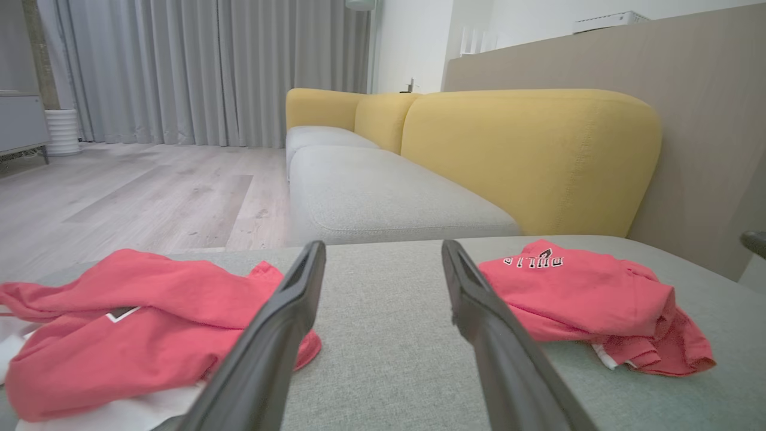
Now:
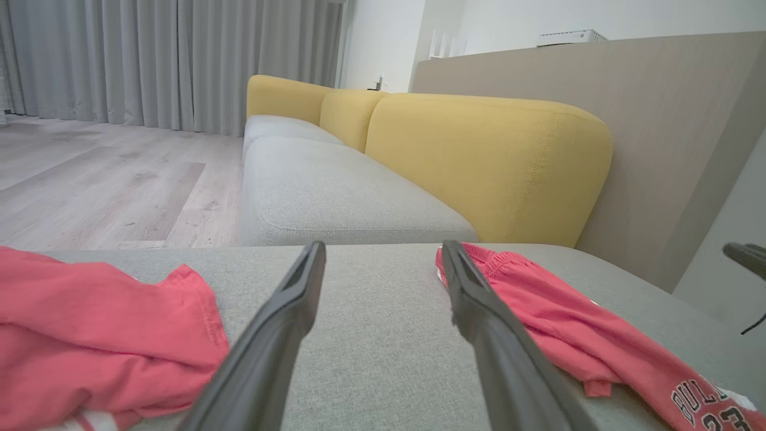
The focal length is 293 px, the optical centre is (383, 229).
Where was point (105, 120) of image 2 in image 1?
[161, 141]
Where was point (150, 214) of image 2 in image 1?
[209, 223]
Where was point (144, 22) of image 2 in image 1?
[191, 49]
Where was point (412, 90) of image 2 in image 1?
[444, 89]
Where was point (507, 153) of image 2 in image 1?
[547, 145]
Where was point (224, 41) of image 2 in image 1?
[262, 59]
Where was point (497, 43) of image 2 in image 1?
[530, 33]
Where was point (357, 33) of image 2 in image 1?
[386, 38]
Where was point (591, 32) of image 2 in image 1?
[631, 14]
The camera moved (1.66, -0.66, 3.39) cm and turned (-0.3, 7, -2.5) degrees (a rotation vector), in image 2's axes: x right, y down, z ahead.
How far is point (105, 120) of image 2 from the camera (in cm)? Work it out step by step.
Match in image 1: (161, 141)
Lens distortion: too large to triangulate
Depth by eye ≈ 269.0 cm
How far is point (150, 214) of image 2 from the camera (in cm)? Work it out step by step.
Match in image 1: (209, 223)
Lens distortion: small
Without the rotation = (209, 223) rotated by (0.3, -7, 2.5) degrees = (157, 212)
Disparity in x = 157 − 150 = 7 px, too small to triangulate
Depth by eye ≈ 120.2 cm
